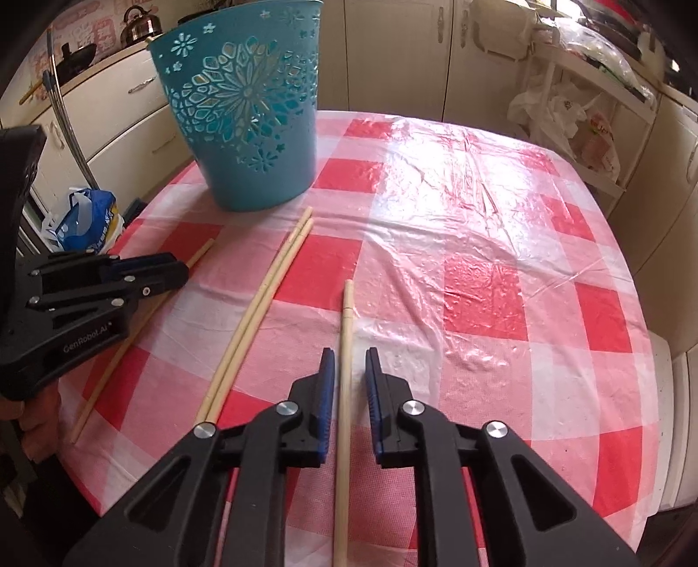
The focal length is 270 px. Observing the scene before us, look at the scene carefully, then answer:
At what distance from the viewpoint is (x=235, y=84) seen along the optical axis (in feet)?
0.38

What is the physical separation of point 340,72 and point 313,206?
3.230ft

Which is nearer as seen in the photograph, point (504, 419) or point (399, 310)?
point (504, 419)

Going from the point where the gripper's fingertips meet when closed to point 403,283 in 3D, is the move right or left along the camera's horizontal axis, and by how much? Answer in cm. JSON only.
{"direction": "right", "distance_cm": 3.0}

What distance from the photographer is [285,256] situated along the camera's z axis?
0.17m

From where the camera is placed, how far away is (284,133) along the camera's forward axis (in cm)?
16.2

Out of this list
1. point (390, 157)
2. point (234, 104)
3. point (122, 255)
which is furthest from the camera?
point (390, 157)

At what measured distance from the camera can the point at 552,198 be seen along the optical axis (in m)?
0.22

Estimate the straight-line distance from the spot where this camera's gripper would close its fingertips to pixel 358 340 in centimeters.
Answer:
1.6

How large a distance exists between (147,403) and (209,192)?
20.0cm

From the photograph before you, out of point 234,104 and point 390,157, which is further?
point 390,157

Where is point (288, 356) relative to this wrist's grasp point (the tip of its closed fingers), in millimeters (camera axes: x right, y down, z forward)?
(-34, -3, 7)

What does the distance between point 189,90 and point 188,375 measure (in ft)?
0.57

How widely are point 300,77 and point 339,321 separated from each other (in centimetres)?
16.2

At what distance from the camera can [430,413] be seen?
0.248ft

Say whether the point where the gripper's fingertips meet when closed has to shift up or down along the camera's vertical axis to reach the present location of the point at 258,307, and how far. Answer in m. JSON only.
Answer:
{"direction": "up", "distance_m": 0.028}

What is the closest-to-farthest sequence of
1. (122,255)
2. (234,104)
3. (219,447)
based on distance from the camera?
(219,447) < (234,104) < (122,255)

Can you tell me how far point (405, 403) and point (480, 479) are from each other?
0.04 metres

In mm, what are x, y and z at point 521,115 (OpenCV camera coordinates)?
(470, -489, 508)

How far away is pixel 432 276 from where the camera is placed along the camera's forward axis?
0.536 feet

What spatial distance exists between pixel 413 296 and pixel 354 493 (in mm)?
112

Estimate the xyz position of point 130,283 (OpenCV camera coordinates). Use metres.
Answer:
(-0.105, -0.004, 0.095)

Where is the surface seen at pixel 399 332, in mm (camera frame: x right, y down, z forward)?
(26, 21, 142)

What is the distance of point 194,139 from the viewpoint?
14.5 cm

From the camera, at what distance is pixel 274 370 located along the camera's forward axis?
13.2cm

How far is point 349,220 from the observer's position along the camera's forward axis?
195 mm

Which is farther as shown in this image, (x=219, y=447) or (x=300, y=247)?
(x=300, y=247)
